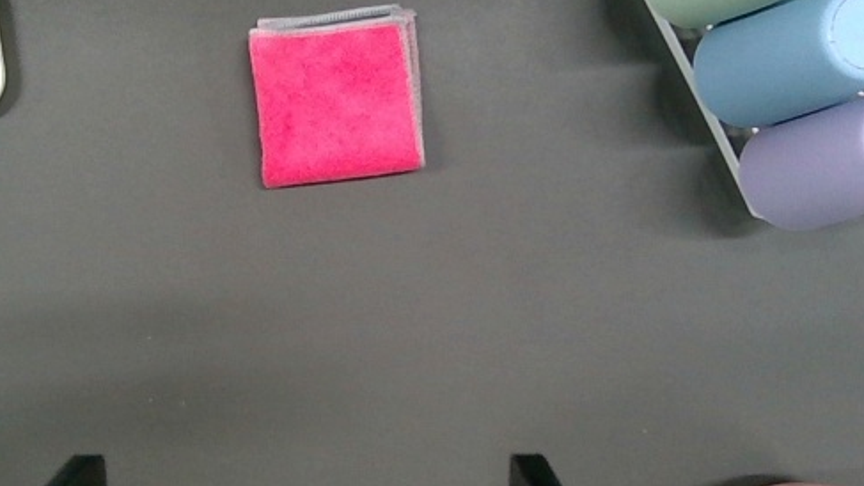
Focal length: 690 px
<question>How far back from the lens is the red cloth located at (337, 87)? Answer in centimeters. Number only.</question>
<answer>50</answer>
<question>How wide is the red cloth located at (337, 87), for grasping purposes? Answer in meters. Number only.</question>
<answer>0.12</answer>
